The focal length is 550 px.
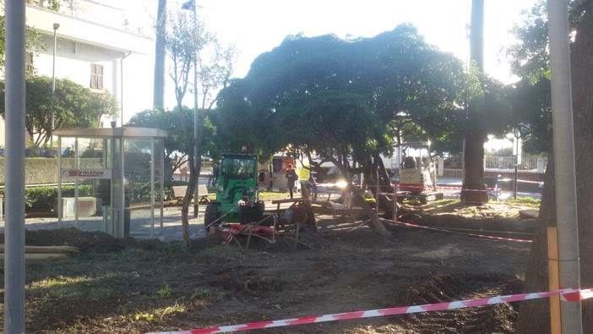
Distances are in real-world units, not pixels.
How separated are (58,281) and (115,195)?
5.51 m

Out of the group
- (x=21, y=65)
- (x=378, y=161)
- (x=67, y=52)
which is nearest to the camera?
(x=21, y=65)

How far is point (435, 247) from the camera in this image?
12.7 metres

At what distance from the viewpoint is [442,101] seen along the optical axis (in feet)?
55.0

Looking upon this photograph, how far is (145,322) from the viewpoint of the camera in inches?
233

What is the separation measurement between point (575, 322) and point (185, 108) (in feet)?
95.9

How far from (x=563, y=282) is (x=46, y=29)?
28.8m

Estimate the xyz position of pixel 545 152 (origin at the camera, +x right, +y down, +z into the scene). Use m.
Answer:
(13.47, -0.78, 29.64)

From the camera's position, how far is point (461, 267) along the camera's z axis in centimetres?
1006

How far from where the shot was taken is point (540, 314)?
4.92m

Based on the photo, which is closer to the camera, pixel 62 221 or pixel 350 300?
pixel 350 300

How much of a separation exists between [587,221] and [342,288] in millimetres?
3868

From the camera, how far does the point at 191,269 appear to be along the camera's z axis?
9336mm

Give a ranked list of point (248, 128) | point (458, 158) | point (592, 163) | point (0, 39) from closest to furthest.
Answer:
point (592, 163) < point (0, 39) < point (248, 128) < point (458, 158)

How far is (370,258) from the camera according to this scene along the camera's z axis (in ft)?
35.9

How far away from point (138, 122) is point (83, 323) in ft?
87.4

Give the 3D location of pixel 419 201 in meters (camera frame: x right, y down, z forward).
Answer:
(5.00, 1.41, 22.27)

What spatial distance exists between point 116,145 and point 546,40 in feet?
49.1

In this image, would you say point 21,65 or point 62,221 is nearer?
point 21,65

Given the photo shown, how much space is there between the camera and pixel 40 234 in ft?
38.3

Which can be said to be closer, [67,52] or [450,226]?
[450,226]

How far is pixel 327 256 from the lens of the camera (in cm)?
1097

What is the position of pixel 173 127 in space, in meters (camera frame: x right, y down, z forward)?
(-6.77, -2.19, 30.16)
